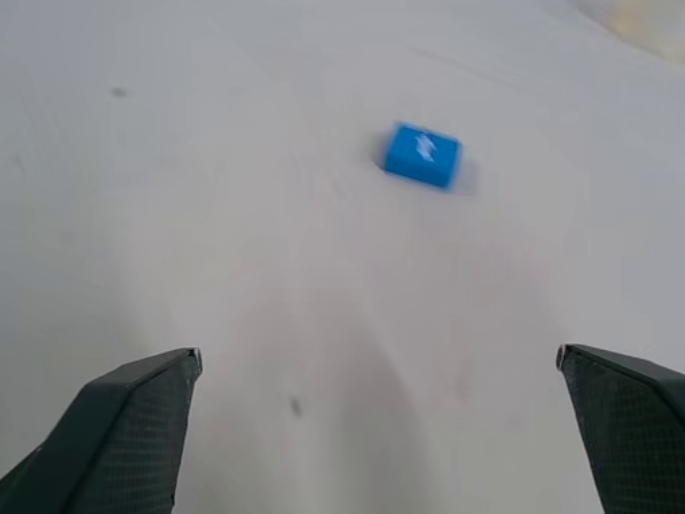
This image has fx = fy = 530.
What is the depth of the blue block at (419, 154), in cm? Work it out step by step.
Physical size ≈ 3.0 cm
Opposite edges: (390, 146), (457, 165)
Size in pixels = √((457 - 390)² + (165 - 146)²) = 70 px
Distance = focal length · physical size / size in pixels = 530 · 3.0 / 70 = 22.7 cm
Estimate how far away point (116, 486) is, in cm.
6.7
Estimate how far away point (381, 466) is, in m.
0.14
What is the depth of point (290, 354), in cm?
15.9
